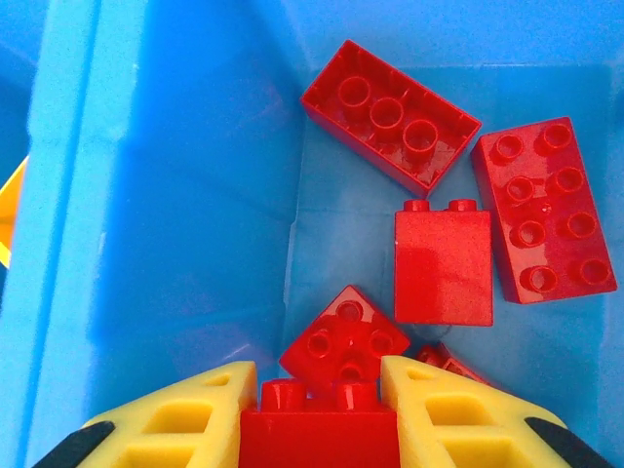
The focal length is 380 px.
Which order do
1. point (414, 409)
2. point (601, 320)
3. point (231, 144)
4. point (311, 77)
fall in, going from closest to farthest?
point (414, 409) < point (231, 144) < point (601, 320) < point (311, 77)

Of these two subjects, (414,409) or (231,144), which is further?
(231,144)

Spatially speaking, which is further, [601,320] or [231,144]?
[601,320]

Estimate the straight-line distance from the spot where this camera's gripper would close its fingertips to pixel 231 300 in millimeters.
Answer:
39

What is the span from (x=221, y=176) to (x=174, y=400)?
0.192 feet

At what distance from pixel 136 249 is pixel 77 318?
1.6 cm

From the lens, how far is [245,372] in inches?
3.24

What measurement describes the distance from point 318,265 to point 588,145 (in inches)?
4.66

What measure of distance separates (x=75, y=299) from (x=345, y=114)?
119 millimetres

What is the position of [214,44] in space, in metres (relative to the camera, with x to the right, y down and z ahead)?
(-0.025, -0.049, 0.097)

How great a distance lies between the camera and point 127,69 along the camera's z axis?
70 mm

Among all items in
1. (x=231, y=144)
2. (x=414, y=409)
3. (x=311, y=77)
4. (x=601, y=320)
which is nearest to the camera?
(x=414, y=409)

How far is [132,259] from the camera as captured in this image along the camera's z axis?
0.074 meters

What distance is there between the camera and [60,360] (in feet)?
0.214

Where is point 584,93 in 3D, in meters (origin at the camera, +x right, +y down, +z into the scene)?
(0.109, -0.057, 0.151)

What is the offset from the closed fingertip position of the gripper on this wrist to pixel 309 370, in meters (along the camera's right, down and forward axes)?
(-0.002, 0.017, 0.051)

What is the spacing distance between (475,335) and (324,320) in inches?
2.40

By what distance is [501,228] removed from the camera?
0.136 metres

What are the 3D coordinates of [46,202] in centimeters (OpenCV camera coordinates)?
(-4.8, -0.6, 6.8)

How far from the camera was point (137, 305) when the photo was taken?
77 mm

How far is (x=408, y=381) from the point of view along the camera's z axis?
0.252 ft

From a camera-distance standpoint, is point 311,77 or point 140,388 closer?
point 140,388

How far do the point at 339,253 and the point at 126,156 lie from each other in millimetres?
108

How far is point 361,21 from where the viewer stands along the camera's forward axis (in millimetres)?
147

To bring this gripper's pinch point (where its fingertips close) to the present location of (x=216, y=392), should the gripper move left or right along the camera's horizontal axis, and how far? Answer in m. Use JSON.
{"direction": "left", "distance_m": 0.020}

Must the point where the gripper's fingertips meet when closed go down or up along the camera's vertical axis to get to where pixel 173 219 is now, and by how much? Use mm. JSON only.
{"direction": "up", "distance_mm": 39}

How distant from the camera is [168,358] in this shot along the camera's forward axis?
0.286 feet
